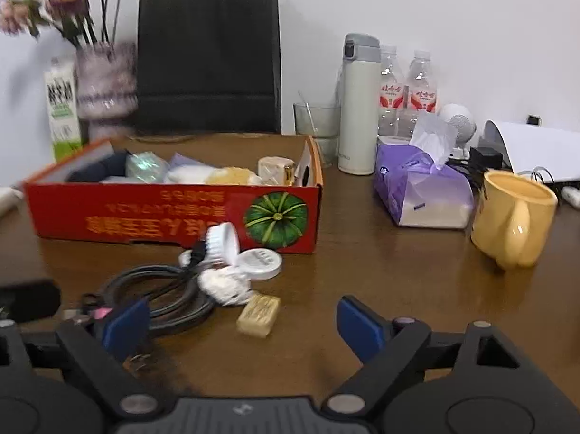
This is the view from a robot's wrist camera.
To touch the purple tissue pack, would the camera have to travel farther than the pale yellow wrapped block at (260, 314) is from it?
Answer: Yes
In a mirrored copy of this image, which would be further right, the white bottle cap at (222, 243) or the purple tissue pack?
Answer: The white bottle cap
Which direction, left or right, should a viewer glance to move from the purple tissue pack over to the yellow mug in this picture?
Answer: Right
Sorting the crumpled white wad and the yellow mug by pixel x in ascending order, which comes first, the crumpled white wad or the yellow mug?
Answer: The crumpled white wad
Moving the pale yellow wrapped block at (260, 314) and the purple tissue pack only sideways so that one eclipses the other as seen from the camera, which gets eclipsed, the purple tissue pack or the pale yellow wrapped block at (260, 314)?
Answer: The purple tissue pack
